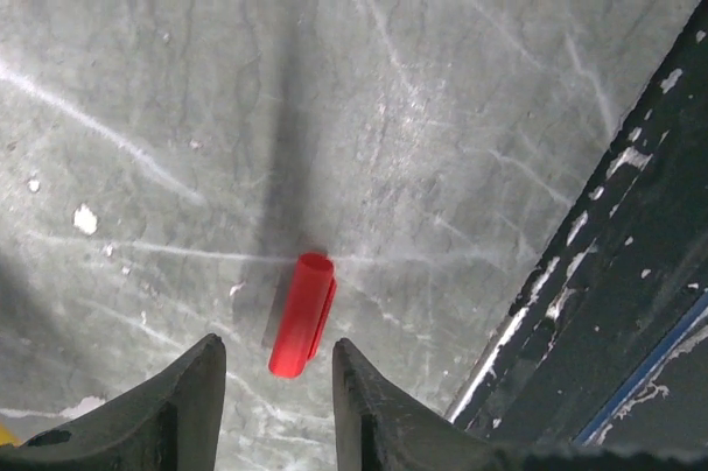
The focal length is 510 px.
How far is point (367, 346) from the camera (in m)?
0.172
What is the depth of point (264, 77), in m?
0.118
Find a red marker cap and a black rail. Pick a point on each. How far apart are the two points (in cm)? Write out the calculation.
Red marker cap: pixel (302, 314), depth ≈ 15.0 cm
Black rail: pixel (646, 233), depth ≈ 15.1 cm
Gap in the image plane ≈ 10.7 cm
Depth gap = 15.1 - 15.0 = 0.1 cm
Distance = √(gap in the image plane² + depth gap²) = √(10.7² + 0.1²) = 10.7 cm
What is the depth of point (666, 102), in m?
0.127
